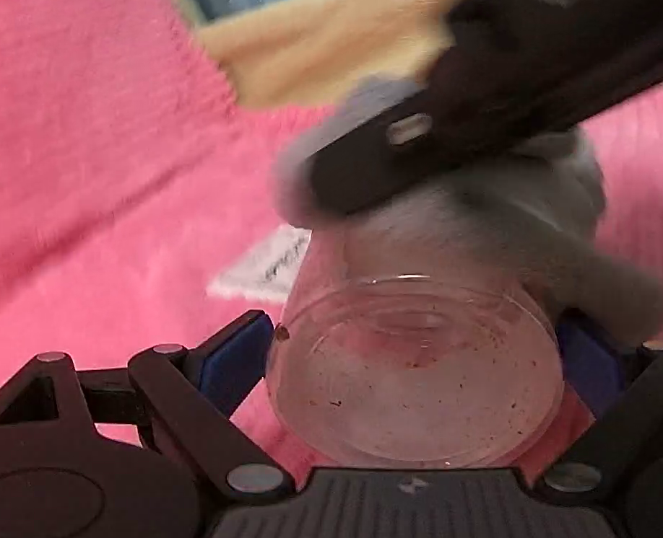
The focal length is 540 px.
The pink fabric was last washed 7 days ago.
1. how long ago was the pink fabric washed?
7 days ago
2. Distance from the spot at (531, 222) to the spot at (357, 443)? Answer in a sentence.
My estimate is 7.1 cm.
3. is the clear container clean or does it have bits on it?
It's dirty, with small dark specks scattered over it.
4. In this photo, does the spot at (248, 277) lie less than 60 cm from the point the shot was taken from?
Yes.
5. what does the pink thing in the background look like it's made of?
It looks like soft, fuzzy fabric.
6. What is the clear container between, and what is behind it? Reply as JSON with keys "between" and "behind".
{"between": "the gripper's two blue finger pads", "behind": "pink fabric"}
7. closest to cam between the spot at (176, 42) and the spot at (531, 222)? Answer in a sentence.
The spot at (531, 222) is in front.
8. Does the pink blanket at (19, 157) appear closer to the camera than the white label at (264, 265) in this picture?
No.
